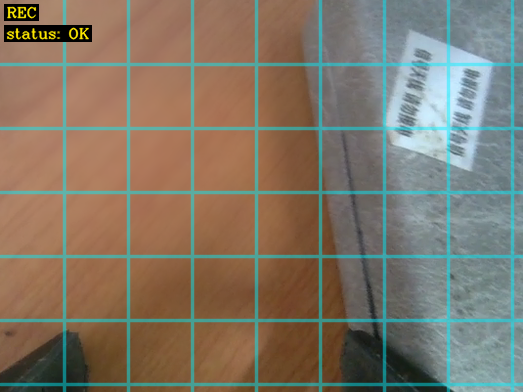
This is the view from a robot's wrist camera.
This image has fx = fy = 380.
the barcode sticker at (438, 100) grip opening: 0.8 in
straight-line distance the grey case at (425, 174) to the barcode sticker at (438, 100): 0.7 in
